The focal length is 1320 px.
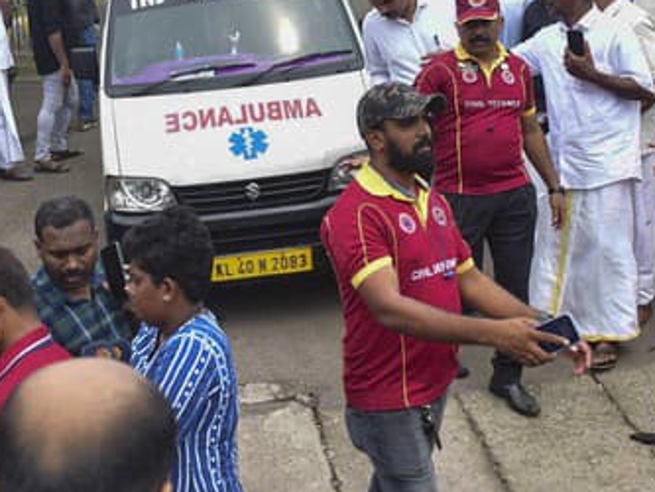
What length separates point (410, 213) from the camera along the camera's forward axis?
13.7 feet

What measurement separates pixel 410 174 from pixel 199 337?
1.12m

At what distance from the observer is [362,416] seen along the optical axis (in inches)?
167

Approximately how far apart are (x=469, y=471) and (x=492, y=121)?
169 centimetres

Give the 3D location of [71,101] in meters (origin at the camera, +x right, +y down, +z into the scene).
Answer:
(-2.29, -1.29, 11.69)

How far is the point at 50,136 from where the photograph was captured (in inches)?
455

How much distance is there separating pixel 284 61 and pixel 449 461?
3.06 m

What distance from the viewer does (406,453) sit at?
4.17 m

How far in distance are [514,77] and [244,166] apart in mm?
1830

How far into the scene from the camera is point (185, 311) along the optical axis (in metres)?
3.58

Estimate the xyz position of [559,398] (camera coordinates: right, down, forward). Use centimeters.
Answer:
(118, 78, 683)

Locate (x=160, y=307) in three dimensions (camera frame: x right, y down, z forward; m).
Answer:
(-0.46, 0.17, 3.55)

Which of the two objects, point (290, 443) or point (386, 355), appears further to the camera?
point (290, 443)

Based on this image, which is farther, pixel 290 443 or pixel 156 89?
pixel 156 89

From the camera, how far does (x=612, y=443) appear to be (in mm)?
6312

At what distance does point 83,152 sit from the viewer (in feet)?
39.8

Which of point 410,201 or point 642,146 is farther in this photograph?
point 642,146

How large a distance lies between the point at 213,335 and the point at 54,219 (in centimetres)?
87

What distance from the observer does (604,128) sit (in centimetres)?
680

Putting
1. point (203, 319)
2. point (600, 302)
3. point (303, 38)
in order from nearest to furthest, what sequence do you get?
point (203, 319), point (600, 302), point (303, 38)

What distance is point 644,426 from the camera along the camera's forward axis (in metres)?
6.50

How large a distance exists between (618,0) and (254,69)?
225 centimetres

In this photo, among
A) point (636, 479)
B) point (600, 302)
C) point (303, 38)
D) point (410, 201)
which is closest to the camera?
point (410, 201)
